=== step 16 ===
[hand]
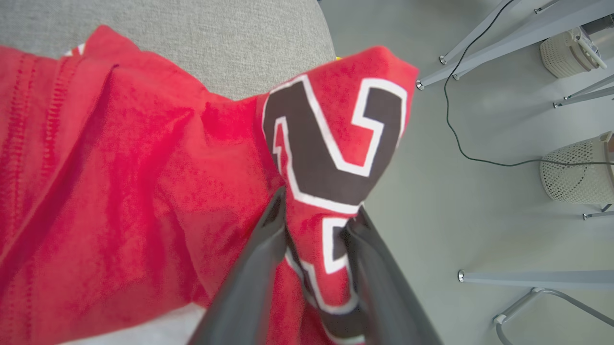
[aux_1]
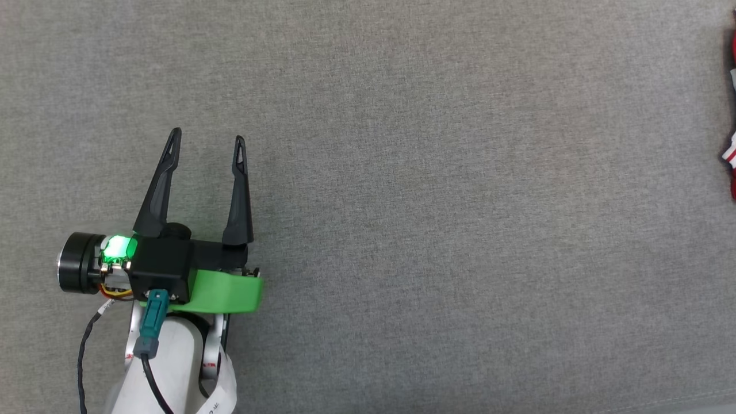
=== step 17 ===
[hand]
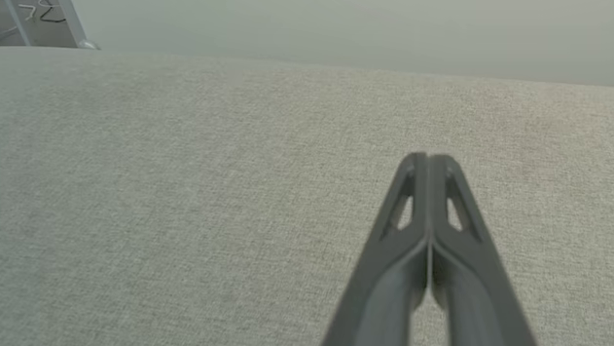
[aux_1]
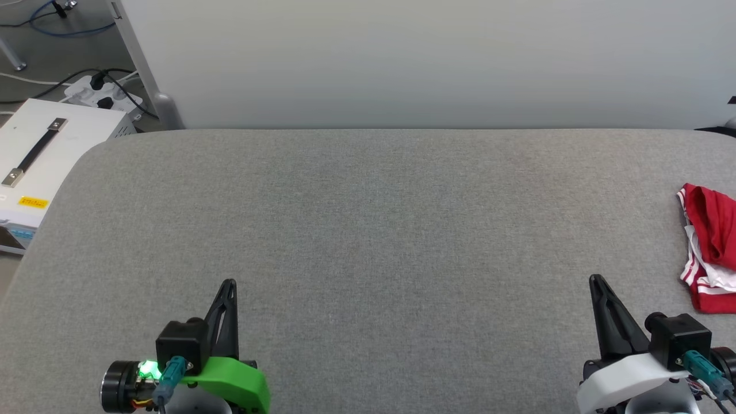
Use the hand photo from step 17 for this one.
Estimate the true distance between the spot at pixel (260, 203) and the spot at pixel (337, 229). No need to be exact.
6cm
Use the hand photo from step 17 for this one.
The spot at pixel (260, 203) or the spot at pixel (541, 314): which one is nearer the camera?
the spot at pixel (541, 314)
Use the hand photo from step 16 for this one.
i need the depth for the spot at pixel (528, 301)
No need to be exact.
95cm
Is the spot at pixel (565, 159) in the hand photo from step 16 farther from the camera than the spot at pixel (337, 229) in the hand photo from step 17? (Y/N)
Y
